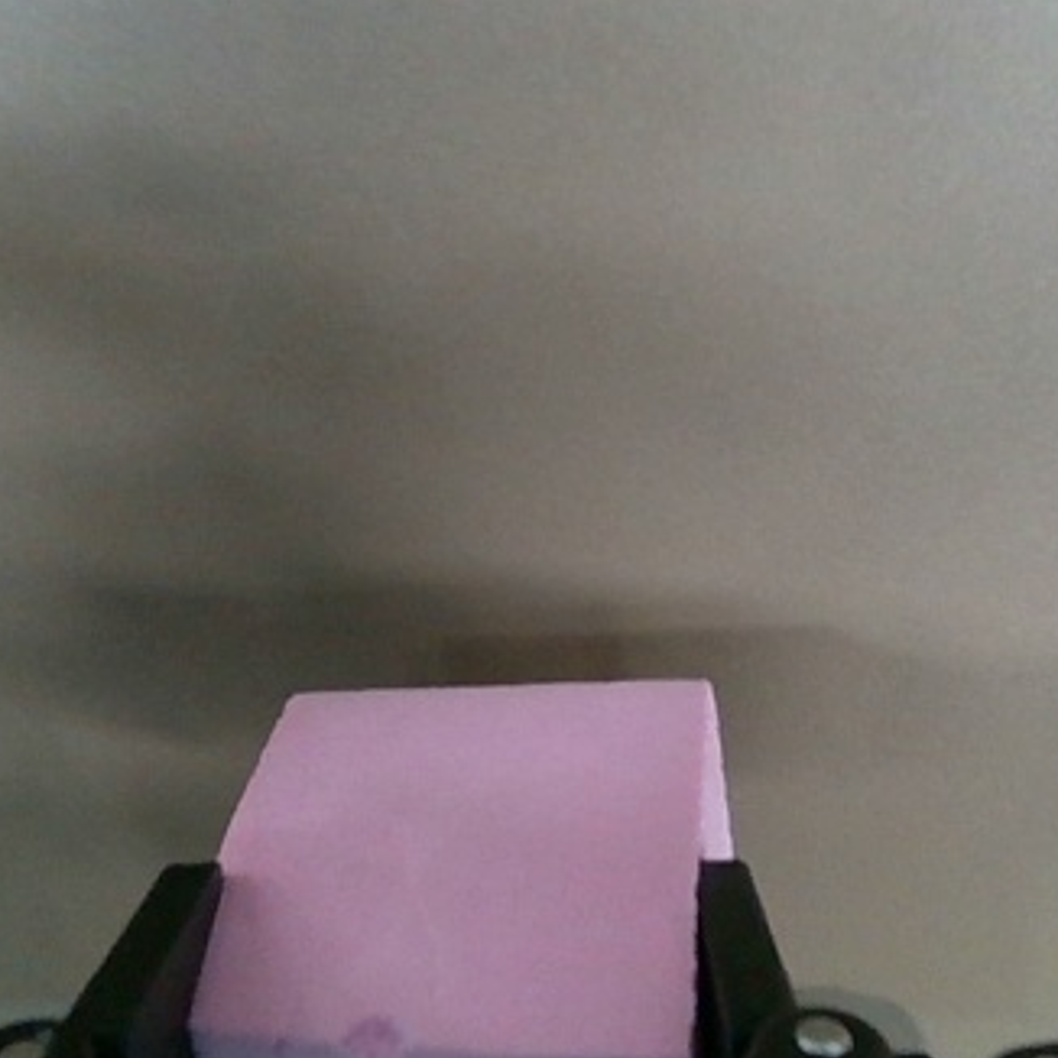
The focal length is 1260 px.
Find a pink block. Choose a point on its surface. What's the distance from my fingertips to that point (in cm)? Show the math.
Where the fingertips would meet: pixel (457, 910), depth ≈ 16.4 cm
Pink block: pixel (455, 868), depth ≈ 14.5 cm
Forward = object depth − fingertip depth = 14.5 − 16.4 = -1.9 cm
Right of the fingertips ≈ 0.1 cm
Down from the fingertips ≈ -1.2 cm
Total distance = √(forward² + right² + down²) = √((-1.9)² + 0.1² + (-1.2)²) = 2.2 cm
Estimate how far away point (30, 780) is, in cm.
24.0
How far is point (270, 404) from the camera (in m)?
0.197
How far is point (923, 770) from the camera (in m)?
0.200
